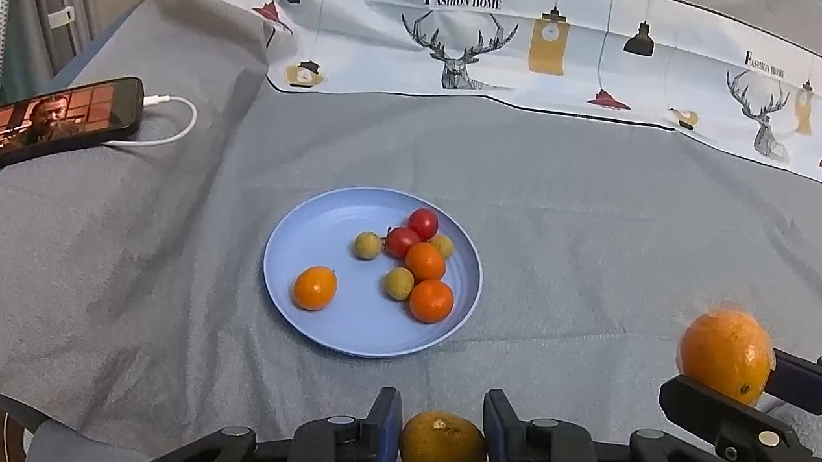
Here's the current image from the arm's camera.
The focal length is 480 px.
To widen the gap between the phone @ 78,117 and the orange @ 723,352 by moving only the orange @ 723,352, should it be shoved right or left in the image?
Right.

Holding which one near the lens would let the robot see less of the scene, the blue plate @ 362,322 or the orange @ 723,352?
The blue plate.

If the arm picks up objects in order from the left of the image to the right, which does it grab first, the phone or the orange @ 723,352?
The phone.

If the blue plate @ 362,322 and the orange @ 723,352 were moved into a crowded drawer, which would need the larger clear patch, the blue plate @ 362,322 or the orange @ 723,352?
The blue plate.

